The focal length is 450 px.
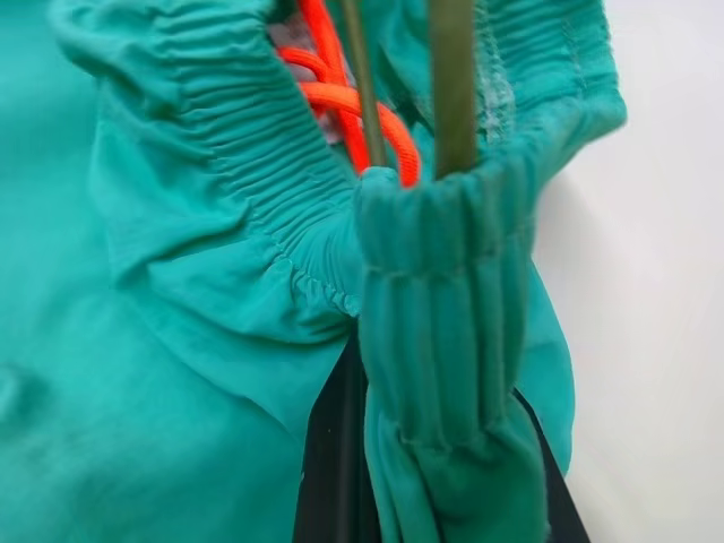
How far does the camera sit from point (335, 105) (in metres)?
0.10

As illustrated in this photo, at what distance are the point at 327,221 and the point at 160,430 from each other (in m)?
0.05

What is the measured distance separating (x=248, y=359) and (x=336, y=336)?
1.8 cm

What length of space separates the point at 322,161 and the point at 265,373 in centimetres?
4.8

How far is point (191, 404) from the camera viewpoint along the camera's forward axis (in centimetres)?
9.1

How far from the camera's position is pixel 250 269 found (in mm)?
92

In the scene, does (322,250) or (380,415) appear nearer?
(380,415)

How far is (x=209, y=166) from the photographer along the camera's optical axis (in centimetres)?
9.9

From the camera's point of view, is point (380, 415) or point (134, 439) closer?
point (380, 415)

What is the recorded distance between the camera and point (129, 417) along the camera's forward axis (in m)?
0.09

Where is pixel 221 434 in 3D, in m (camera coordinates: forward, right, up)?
(0.091, -0.028, -0.033)

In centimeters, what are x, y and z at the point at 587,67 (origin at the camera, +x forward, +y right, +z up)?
(9.0, 4.6, 4.2)

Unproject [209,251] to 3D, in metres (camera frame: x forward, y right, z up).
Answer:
(0.094, -0.031, 0.004)

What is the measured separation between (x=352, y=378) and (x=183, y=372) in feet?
0.14

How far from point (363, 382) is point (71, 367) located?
0.221 ft

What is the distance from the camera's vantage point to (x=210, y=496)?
0.294 ft

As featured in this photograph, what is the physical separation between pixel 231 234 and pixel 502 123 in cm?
6.2

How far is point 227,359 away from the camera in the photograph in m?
0.09

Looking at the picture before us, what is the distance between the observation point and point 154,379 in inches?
3.59

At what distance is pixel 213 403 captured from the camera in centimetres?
9.1
